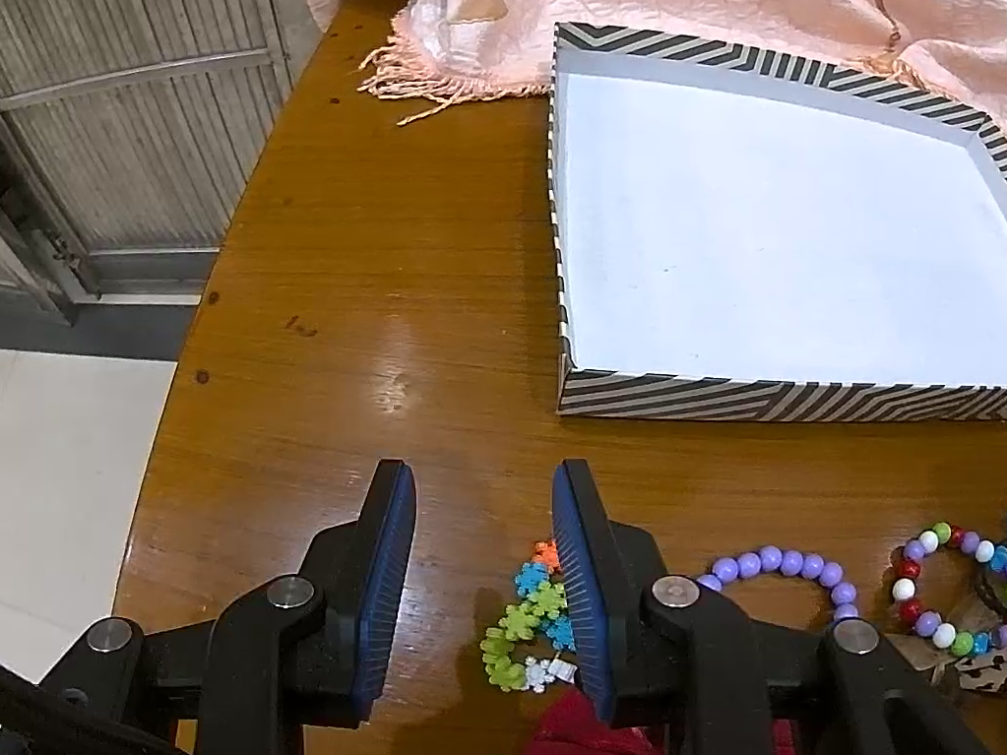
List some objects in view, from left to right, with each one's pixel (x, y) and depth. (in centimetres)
1. multicolored bead bracelet: [541, 609]; 17.5 cm
2. multicolored bead bracelet: [769, 559]; 18.5 cm

